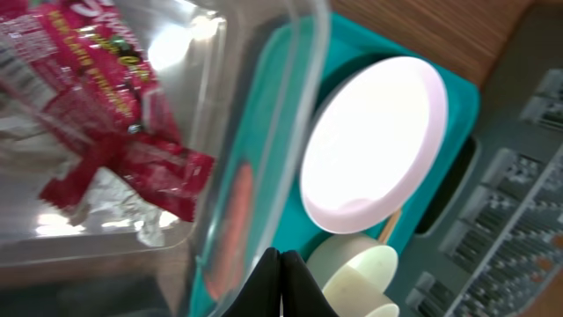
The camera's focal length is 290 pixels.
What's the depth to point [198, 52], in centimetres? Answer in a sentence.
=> Relative to the camera, point [198, 52] sits at a depth of 18.1 centimetres.
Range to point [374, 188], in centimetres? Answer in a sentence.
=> Point [374, 188] sits 32.7 centimetres from the camera.
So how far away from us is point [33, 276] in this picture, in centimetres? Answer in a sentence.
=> Measured from the camera, point [33, 276] is 19.4 centimetres away.
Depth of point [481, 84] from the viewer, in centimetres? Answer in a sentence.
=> The distance between the lens and point [481, 84] is 35.8 centimetres.
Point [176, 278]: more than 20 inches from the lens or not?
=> nope
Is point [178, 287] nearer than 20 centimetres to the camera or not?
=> nope
